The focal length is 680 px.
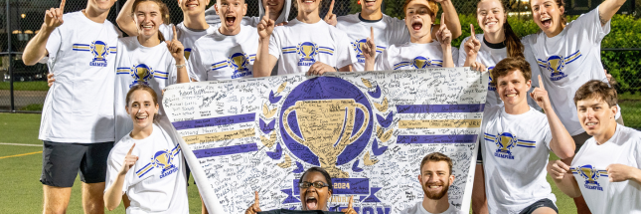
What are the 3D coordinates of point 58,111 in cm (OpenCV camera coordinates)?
(-176, 3, 466)

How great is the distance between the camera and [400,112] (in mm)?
4327

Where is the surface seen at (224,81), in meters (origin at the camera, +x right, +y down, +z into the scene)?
(-0.61, -0.16, 4.38)

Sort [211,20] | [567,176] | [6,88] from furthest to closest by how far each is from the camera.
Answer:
[6,88]
[211,20]
[567,176]

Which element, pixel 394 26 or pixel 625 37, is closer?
pixel 394 26

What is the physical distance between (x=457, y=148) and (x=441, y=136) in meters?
0.12

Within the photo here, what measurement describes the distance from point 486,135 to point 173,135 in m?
1.95

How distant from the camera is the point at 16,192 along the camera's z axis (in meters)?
7.32

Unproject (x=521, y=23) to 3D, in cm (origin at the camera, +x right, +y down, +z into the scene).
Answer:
(427, -178, 1438)

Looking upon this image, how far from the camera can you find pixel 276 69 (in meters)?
4.80

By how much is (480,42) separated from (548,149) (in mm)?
837

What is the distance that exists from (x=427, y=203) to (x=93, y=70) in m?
2.41

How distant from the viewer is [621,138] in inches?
137

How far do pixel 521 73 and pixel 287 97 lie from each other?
1459 mm

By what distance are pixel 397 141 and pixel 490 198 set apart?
0.68 metres

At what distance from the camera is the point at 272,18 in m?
5.27

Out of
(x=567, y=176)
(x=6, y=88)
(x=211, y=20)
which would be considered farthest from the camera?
(x=6, y=88)

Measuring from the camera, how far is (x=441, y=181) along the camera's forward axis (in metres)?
3.98

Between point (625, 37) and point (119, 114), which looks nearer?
point (119, 114)

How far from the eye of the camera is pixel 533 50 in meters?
4.55

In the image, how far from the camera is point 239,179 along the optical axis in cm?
429

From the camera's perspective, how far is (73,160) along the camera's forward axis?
15.2 ft

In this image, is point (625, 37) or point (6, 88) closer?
point (625, 37)
